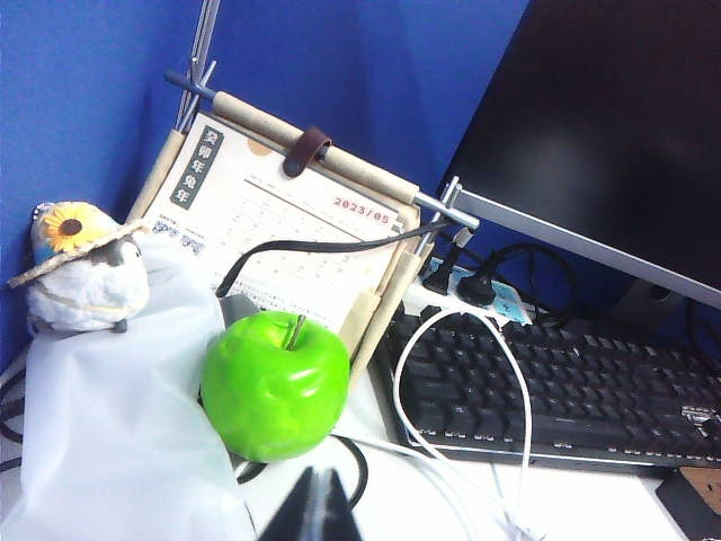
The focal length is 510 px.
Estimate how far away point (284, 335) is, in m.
0.288
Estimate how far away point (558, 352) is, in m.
0.465
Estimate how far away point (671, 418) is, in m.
0.450
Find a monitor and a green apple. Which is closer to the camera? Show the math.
Monitor: at (589, 151), depth ≈ 40.0 cm
Green apple: at (274, 386), depth ≈ 25.6 cm
Compare the depths: 25.6 < 40.0
Closer: green apple
